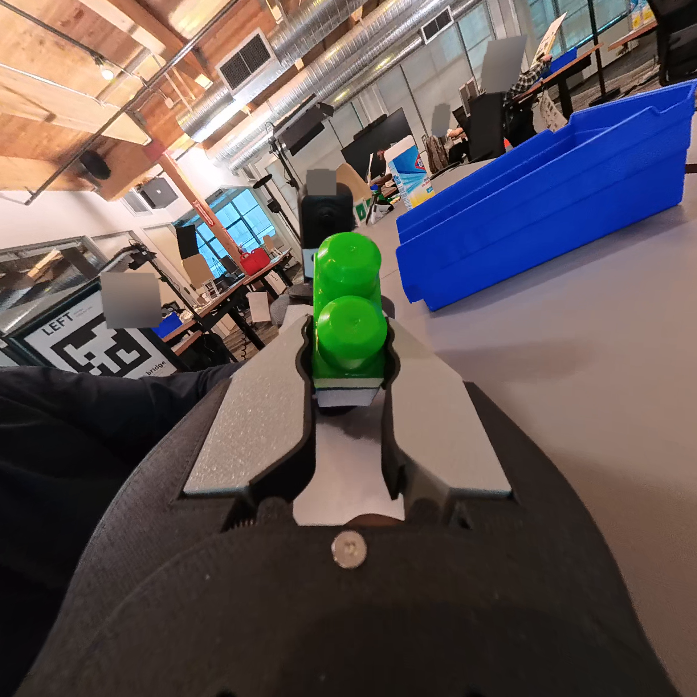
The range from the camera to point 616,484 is 15cm.
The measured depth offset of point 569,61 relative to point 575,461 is 296cm.
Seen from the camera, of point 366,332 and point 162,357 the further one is point 162,357.
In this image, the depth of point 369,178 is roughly 407cm.
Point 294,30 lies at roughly 335cm from the camera.
